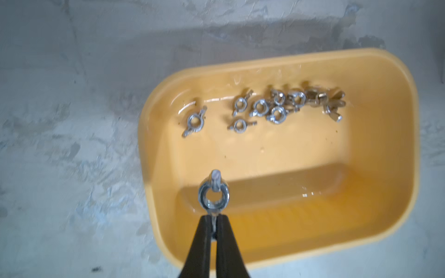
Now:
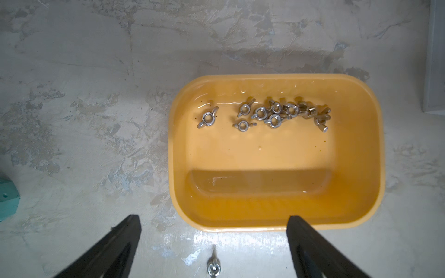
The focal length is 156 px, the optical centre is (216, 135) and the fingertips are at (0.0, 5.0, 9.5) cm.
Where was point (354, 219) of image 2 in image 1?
[383, 229]
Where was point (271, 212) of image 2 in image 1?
[283, 228]
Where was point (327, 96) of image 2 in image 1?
[342, 76]
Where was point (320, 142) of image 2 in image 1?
[331, 134]
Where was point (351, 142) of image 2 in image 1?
[371, 131]
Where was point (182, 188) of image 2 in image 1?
[173, 213]
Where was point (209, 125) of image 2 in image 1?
[197, 131]
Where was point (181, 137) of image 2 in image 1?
[163, 151]
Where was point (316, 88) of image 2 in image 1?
[330, 69]
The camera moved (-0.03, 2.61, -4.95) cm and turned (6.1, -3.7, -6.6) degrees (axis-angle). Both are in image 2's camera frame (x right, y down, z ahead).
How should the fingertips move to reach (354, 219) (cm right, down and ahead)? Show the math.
Same point in image 1: (383, 229)
Lens distortion: small
Corrected for the turn = (383, 229) rotated by (-6.1, 3.7, 6.6) degrees = (407, 285)
Shift in y = 285 - 219 = 66 px
Pixels from centre = 285 - 135 = 150 px
Depth = (focal length * move down - pixels from centre * move ahead) / shift = (156 * 2.61 - 150 * (-4.95)) / 66 = (407.16 - (-742.5)) / 66 = 1149.66 / 66 = 17.4 cm
Right of the camera: about 15.5 cm
Down from the camera: about 8.9 cm
From the fingertips = (right, down, depth) - fingertips = (15.5, 8.9, 17.4) - (0.0, 5.0, 9.5) = (15.5, 3.9, 7.9) cm
Would the fingertips close on that exact spot? no
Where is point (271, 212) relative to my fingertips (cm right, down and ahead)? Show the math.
Same point in image 1: (283, 228)
Lens distortion: small
Corrected for the turn = (283, 228) rotated by (-6.1, 3.7, 6.6) degrees = (288, 264)
Shift in y = 264 - 212 = 52 px
Pixels from centre = 264 - 135 = 129 px
Depth = (focal length * move down - pixels from centre * move ahead) / shift = (156 * 2.61 - 129 * (-4.95)) / 52 = (407.16 - (-638.55)) / 52 = 1045.71 / 52 = 20.1 cm
Right of the camera: about 7.2 cm
Down from the camera: about 9.4 cm
From the fingertips = (right, down, depth) - fingertips = (7.2, 9.4, 20.1) - (0.0, 5.0, 9.5) = (7.2, 4.4, 10.6) cm
Would the fingertips close on that exact spot? no
